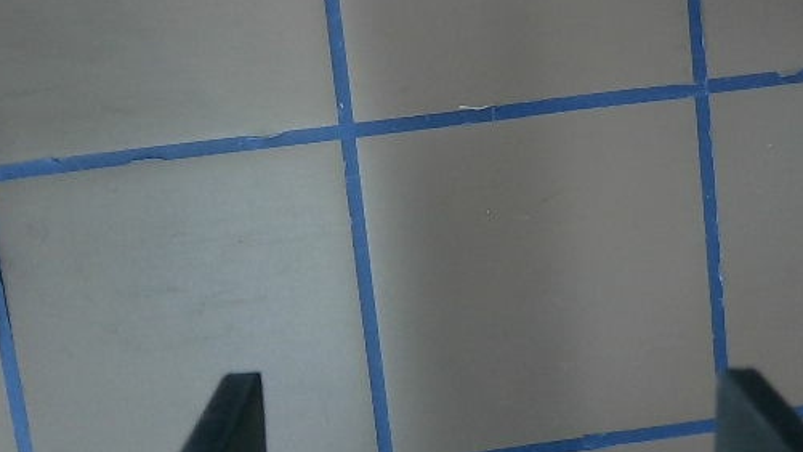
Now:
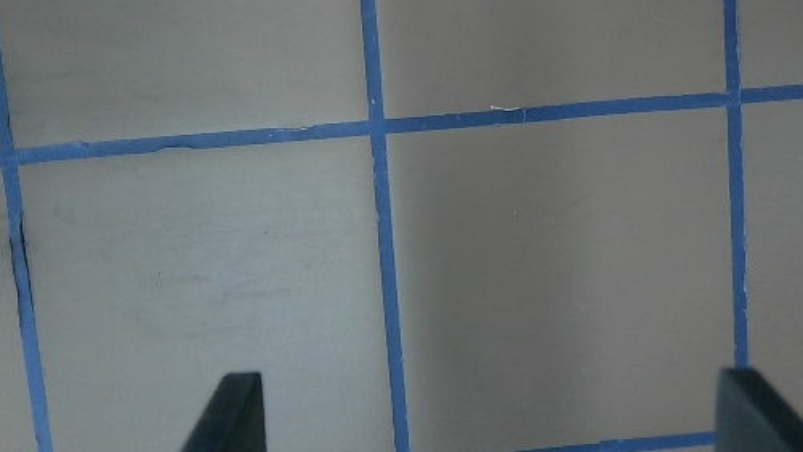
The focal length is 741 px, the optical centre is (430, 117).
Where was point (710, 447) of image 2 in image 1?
[698, 441]
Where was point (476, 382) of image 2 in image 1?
[457, 381]
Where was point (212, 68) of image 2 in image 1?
[179, 78]
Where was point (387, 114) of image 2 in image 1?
[356, 118]
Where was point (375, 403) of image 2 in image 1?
[357, 406]
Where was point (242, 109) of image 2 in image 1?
[212, 119]
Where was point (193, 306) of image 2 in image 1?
[170, 317]
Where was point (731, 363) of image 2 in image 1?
[711, 352]
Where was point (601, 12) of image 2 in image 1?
[566, 8]
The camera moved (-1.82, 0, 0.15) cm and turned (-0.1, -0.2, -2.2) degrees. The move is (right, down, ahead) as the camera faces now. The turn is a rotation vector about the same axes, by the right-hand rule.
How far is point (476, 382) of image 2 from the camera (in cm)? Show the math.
In image 1: (457, 381)
Lens distortion: small
With the camera's turn undone = (457, 381) rotated by (0.1, 0.2, 2.2) degrees = (449, 380)
Disparity in x = 449 - 476 = -27 px
Pixels from centre = 449 - 430 = 19 px
Depth = (focal length * move right - pixels from centre * move ahead) / disparity = (741 * (-1.82) - 19 * 0.15) / (-27) = (-1348.62 - 2.85) / (-27) = -1351.47 / (-27) = 50.1 cm
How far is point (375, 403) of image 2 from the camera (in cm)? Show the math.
In image 1: (357, 406)
Lens distortion: small
With the camera's turn undone = (357, 406) rotated by (0.1, 0.2, 2.2) degrees = (349, 401)
Disparity in x = 349 - 375 = -26 px
Pixels from centre = 349 - 430 = -81 px
Depth = (focal length * move right - pixels from centre * move ahead) / disparity = (741 * (-1.82) - (-81) * 0.15) / (-26) = (-1348.62 - (-12.15)) / (-26) = -1336.47 / (-26) = 51.4 cm
